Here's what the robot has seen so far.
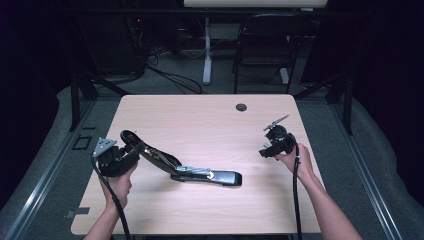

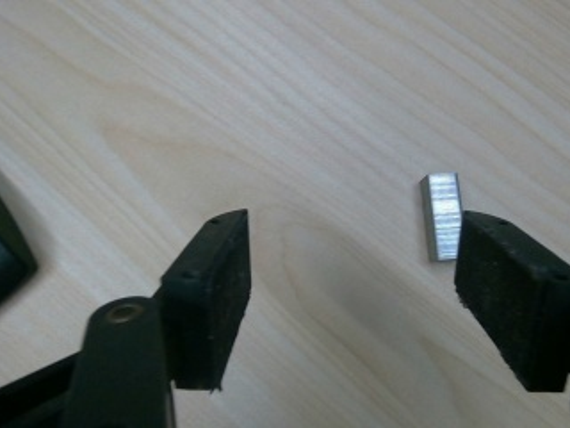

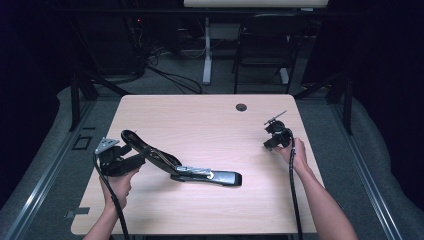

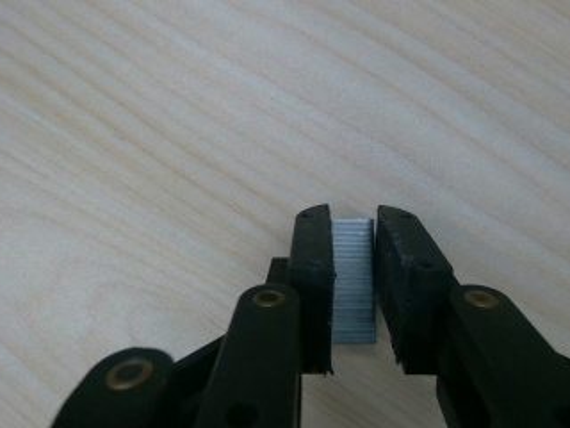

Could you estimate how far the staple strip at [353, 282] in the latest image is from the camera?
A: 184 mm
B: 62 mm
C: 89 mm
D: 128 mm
C
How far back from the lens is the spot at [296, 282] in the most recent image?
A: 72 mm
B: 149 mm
A
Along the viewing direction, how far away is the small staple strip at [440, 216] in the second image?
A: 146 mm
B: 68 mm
A
